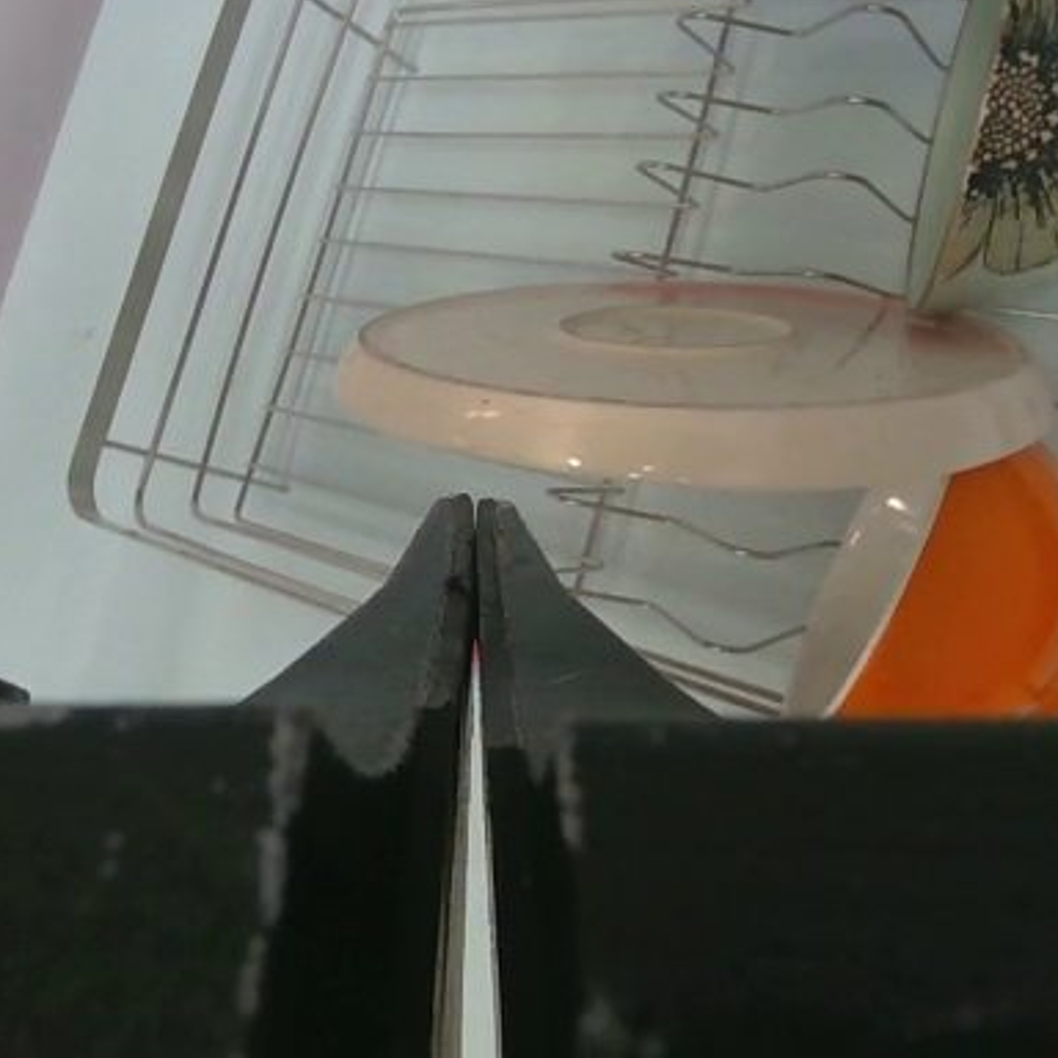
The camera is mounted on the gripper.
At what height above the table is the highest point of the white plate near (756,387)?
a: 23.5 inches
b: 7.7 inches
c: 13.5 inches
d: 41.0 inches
b
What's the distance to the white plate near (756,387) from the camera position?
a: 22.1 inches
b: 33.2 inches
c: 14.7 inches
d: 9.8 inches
d
